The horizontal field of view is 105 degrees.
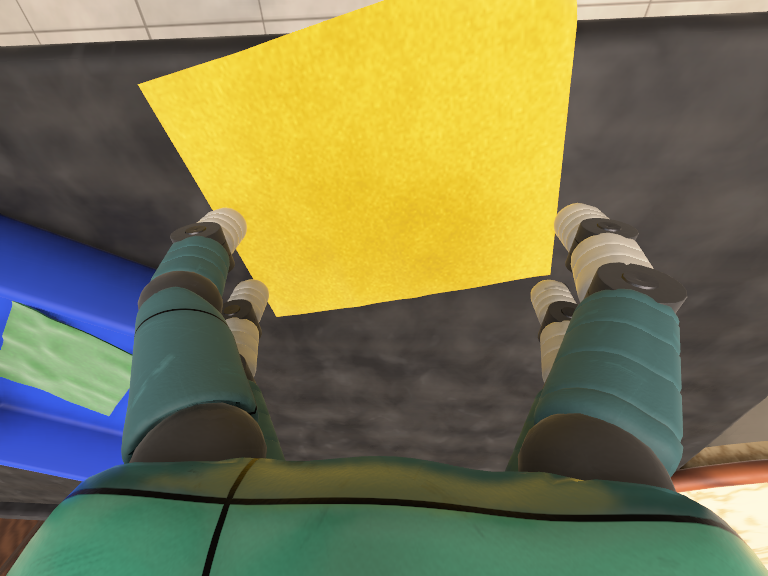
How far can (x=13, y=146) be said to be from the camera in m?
0.180

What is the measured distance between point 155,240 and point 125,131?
0.237 ft

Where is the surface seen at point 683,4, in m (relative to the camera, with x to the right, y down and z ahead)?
(0.679, -0.642, 0.666)

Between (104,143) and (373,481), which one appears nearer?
(373,481)

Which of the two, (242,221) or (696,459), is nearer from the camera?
(242,221)

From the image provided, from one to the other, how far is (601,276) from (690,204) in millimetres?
181

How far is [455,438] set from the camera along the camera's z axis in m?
0.355

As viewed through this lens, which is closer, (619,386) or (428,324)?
(619,386)

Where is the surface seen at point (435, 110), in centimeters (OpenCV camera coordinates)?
(2.8, -9.5, 15.8)

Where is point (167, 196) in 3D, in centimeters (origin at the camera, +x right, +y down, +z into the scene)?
(-14.3, -6.0, 19.4)

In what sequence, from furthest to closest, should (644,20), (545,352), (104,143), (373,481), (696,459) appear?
(696,459), (104,143), (644,20), (545,352), (373,481)

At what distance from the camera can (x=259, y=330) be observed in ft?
0.437

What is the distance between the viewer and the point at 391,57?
0.145 metres

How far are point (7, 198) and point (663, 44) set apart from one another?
0.398 metres

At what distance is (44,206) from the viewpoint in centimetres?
20.2

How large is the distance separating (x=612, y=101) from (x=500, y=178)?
0.063 meters

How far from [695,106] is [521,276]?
0.122 meters

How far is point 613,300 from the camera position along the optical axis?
6.4cm

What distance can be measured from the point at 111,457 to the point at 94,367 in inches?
5.49

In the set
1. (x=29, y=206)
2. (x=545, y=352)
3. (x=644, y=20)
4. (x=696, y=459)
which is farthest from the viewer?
(x=696, y=459)

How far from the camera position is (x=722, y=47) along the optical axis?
0.139 metres

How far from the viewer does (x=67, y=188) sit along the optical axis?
194mm

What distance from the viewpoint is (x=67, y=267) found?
195 mm
